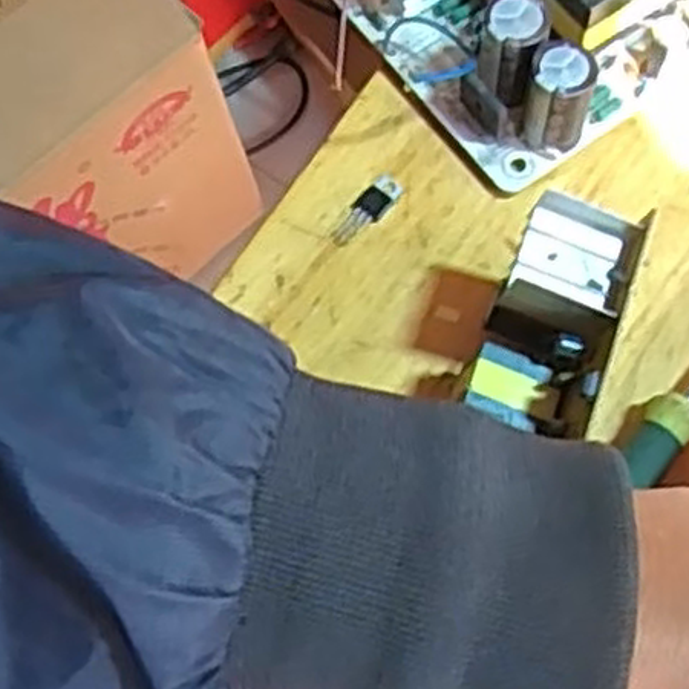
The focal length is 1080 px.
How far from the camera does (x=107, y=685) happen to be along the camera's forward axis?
20.1 cm

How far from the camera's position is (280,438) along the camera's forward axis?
208 mm

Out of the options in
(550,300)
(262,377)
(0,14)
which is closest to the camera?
(262,377)

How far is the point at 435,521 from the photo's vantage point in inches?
8.08

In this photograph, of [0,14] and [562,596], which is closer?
[562,596]

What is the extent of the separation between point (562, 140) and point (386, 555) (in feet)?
0.684

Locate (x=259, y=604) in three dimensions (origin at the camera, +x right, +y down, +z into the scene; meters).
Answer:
(-0.015, 0.047, 0.200)

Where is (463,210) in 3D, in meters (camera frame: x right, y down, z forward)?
(0.042, -0.047, 0.376)

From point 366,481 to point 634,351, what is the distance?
174 millimetres

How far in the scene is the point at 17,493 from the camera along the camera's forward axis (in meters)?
0.184

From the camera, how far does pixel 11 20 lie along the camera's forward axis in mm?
659

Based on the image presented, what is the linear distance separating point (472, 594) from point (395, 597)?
0.014 meters

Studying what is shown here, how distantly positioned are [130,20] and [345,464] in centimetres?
55.3

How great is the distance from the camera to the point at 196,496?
190 millimetres

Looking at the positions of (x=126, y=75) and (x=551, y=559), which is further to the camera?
(x=126, y=75)

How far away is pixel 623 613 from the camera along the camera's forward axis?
198 mm

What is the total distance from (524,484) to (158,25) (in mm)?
563

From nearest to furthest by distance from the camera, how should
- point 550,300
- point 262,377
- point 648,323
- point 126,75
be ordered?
1. point 262,377
2. point 550,300
3. point 648,323
4. point 126,75

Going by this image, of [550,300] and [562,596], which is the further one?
[550,300]

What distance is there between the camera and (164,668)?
190mm

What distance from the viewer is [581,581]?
0.659ft

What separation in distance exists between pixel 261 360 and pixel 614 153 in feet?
0.682

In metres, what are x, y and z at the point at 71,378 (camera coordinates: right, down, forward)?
(-0.047, 0.006, 0.191)
